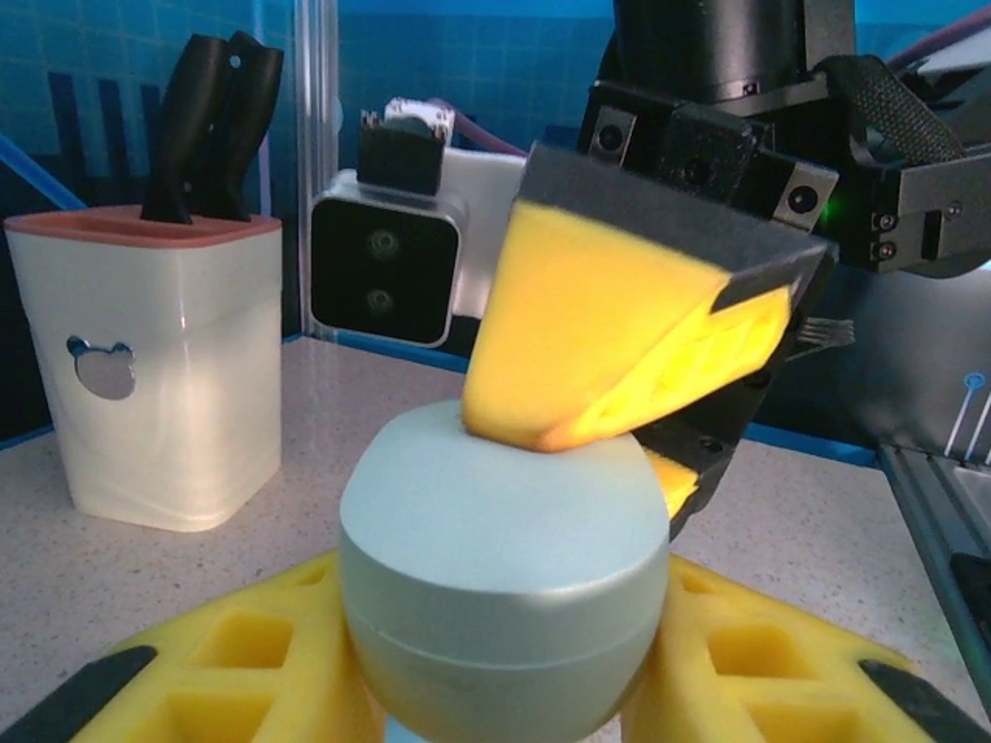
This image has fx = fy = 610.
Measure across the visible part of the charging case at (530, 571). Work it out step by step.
Actual span: about 3.5 cm
Opposite edges: (339, 571), (666, 571)
Span in the image = 666 - 339 = 327 px
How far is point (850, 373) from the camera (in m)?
0.641
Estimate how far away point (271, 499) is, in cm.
45.9
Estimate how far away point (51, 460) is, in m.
0.484
